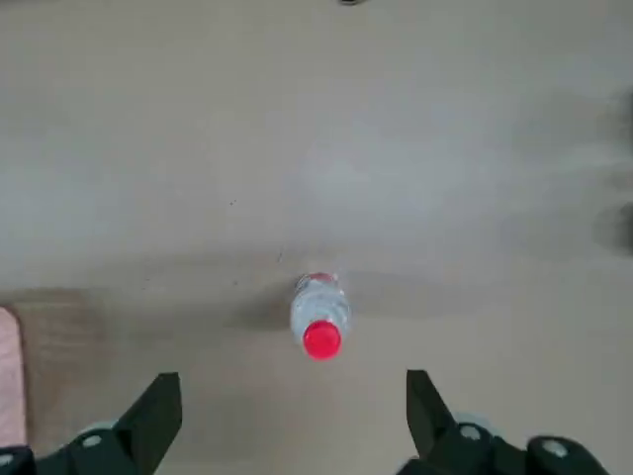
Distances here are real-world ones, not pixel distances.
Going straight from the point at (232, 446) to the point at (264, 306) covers 8 in.
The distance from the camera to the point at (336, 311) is 14 in.
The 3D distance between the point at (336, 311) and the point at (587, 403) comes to 17 in.
